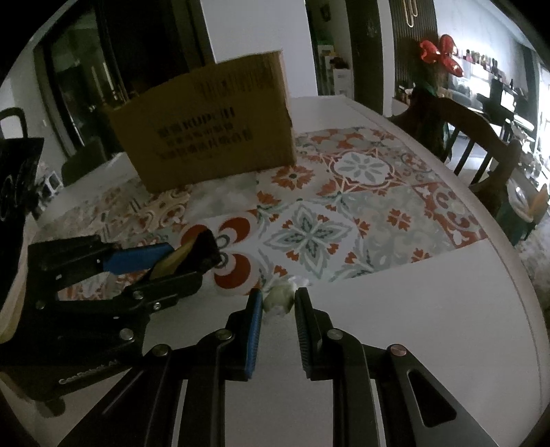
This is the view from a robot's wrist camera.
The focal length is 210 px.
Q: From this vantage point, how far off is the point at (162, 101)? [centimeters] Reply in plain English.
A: From the viewpoint of this photo, the point at (162, 101) is 17.8 cm away.
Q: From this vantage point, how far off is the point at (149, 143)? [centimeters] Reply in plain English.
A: From the viewpoint of this photo, the point at (149, 143) is 21.7 cm away.
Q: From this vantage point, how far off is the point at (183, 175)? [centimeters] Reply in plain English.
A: From the viewpoint of this photo, the point at (183, 175) is 26.4 cm away.
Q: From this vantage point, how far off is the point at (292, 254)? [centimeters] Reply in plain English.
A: From the viewpoint of this photo, the point at (292, 254) is 17.3 cm away.
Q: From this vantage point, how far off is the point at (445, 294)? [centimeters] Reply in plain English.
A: From the viewpoint of this photo, the point at (445, 294) is 12.4 cm away.
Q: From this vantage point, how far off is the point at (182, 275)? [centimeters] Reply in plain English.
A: From the viewpoint of this photo, the point at (182, 275) is 11.7 cm away.
